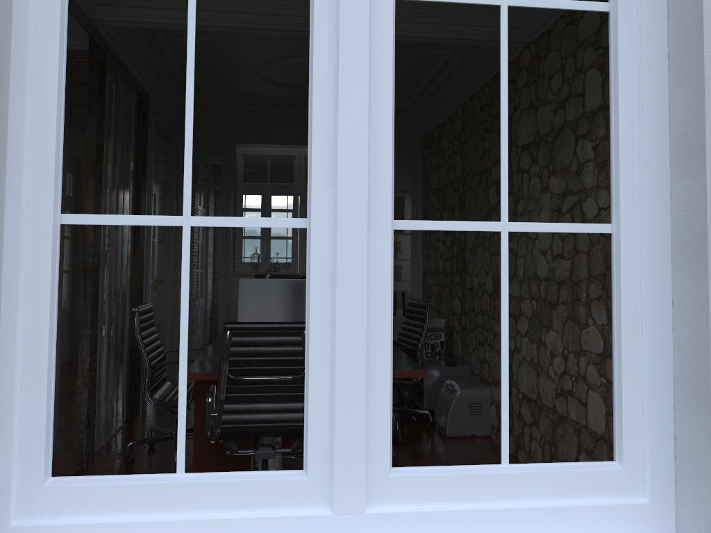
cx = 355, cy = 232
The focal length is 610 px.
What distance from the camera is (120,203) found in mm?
4739

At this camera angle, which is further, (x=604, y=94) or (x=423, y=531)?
(x=604, y=94)

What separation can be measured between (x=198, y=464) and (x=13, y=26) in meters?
2.90

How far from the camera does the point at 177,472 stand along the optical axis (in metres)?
1.34

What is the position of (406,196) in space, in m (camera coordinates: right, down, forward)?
(0.69, -0.48, 8.25)

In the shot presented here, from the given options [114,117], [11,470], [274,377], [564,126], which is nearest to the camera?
[11,470]

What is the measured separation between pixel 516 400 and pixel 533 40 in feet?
7.90

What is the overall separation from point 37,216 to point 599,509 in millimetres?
1411

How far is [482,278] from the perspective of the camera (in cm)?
497

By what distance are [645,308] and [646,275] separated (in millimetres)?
77

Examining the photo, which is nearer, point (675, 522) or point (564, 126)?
point (675, 522)

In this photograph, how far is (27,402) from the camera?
129 cm

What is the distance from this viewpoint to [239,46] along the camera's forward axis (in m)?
4.79

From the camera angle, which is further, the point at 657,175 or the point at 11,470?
the point at 657,175

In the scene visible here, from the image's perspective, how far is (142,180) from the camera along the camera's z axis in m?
5.28

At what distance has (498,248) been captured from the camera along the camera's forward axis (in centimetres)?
460

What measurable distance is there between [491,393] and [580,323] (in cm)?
158

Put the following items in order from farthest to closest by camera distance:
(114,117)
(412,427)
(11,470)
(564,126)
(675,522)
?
(412,427), (114,117), (564,126), (675,522), (11,470)

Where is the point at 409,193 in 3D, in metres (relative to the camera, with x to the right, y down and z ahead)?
(0.62, -0.45, 7.14)

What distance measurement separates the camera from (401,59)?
16.6 ft

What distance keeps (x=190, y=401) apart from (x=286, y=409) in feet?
3.48

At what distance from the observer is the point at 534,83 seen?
397cm

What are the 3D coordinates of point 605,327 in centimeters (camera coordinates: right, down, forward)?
(124, 47, 306)
